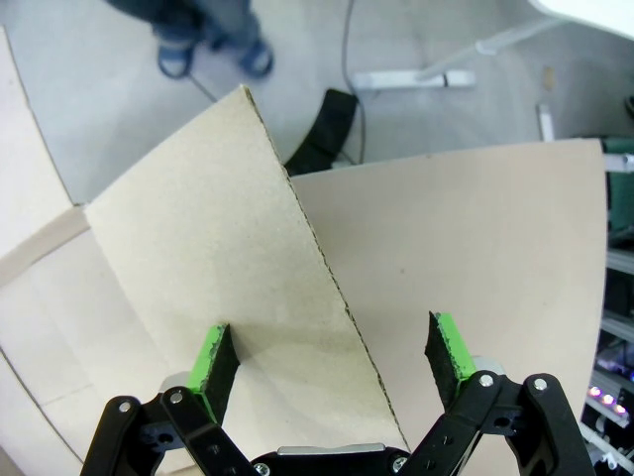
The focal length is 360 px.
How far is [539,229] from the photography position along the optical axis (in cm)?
27.1

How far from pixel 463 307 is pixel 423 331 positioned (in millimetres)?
38

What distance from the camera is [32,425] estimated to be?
29.9 cm

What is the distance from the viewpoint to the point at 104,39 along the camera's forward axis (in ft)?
2.91

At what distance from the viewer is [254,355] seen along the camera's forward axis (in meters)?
0.14

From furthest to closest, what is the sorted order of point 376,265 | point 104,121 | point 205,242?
point 104,121 > point 376,265 > point 205,242

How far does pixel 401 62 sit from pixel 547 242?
97.4 cm

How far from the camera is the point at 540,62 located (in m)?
1.13

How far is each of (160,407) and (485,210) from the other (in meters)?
0.25

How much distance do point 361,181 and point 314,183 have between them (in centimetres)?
3.1

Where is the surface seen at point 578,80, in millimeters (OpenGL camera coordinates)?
(1177, 742, -1158)

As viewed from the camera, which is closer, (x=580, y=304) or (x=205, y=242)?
(x=205, y=242)

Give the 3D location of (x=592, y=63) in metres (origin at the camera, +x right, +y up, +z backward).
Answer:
(1.319, 0.867, -1.151)

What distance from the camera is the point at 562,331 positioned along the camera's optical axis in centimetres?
29.3

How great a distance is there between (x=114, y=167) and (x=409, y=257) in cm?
100.0

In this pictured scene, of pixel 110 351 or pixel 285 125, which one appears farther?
pixel 285 125

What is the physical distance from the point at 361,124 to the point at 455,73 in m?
0.39

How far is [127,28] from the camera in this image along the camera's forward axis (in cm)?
88.9

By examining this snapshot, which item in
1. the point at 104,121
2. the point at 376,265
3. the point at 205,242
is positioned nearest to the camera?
the point at 205,242

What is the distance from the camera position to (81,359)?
0.953ft

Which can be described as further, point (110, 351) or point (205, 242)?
point (110, 351)

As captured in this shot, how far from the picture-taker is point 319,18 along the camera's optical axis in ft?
3.27

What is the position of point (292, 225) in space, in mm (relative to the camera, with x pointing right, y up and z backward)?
(-6, 7, -114)
